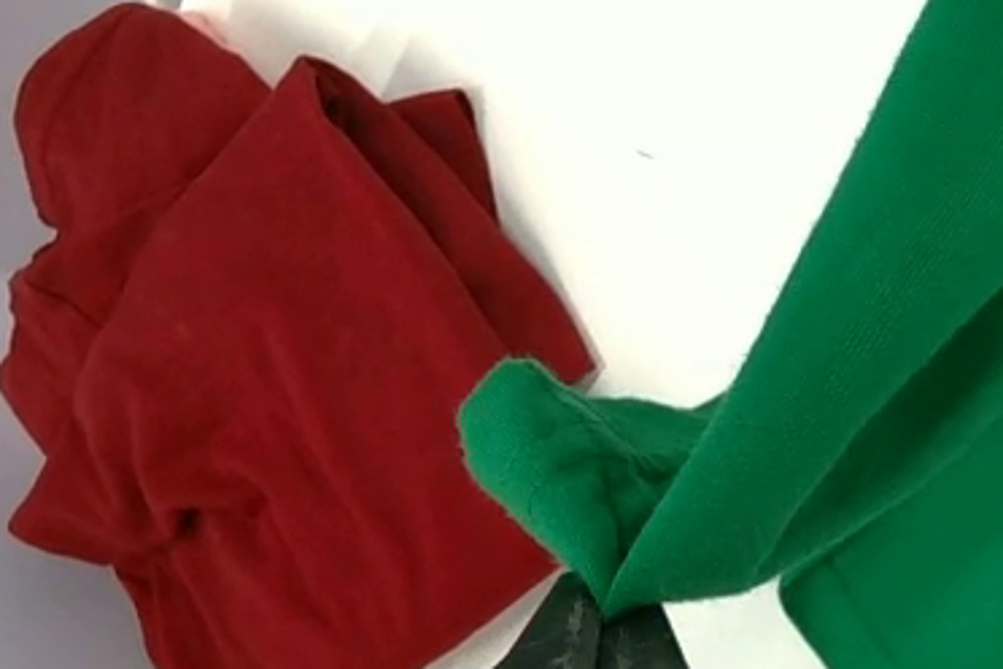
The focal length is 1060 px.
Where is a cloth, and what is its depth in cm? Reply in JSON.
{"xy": [268, 300], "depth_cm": 35.2}
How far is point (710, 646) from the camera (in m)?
0.35
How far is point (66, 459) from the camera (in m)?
0.42
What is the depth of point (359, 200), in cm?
33.5
